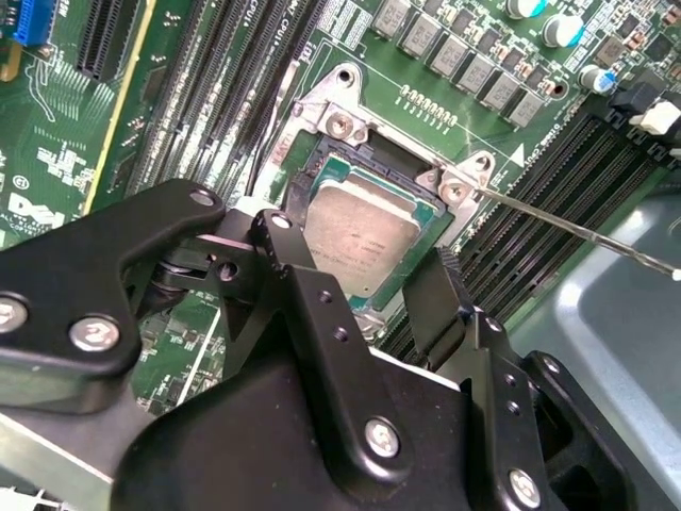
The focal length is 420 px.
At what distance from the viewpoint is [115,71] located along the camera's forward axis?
0.129 meters

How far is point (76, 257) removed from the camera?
0.071 meters

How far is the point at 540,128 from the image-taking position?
0.142 metres

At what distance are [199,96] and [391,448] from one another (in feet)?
0.384

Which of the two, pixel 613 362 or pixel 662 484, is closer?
pixel 662 484

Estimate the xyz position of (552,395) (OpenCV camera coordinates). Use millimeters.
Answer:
(54, 36, 106)

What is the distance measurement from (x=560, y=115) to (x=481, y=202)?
0.038 m

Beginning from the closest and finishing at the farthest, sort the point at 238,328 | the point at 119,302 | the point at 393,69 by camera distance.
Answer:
the point at 119,302 → the point at 238,328 → the point at 393,69

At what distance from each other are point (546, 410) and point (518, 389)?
2.1 cm

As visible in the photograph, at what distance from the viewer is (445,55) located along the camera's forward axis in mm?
125

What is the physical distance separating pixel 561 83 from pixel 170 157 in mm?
131

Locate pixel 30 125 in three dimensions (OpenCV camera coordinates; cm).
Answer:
(-10.2, -4.2, 13.8)

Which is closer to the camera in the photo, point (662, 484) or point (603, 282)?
point (662, 484)

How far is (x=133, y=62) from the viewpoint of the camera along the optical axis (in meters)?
0.100

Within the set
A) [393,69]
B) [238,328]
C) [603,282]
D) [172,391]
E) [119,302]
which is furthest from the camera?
[172,391]

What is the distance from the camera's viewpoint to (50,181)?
0.486 ft

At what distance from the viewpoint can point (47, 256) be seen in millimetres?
68

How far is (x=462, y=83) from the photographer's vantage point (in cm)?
12.9

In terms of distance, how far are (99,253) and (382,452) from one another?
5.8 cm

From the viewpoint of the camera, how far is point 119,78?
131 mm

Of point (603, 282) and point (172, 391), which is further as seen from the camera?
point (172, 391)

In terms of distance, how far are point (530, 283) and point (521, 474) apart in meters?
0.117

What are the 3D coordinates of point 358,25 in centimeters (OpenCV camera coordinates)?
(0.6, -6.8, 12.5)
